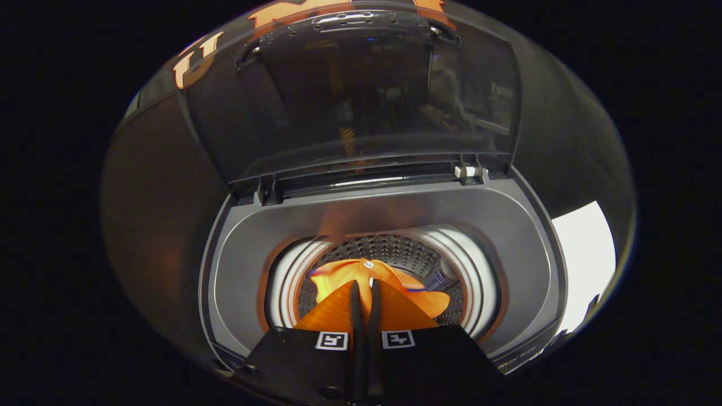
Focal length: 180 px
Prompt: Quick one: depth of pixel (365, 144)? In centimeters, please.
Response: 21 centimeters from the camera.

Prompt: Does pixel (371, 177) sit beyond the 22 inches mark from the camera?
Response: no

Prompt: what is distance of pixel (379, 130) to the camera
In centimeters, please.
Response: 20 centimeters or so.

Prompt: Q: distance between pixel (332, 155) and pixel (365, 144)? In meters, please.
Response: It's about 0.05 meters.

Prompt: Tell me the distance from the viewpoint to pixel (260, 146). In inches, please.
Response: Roughly 8 inches from the viewpoint.

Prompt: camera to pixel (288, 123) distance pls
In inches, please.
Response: It's roughly 7 inches from the lens.

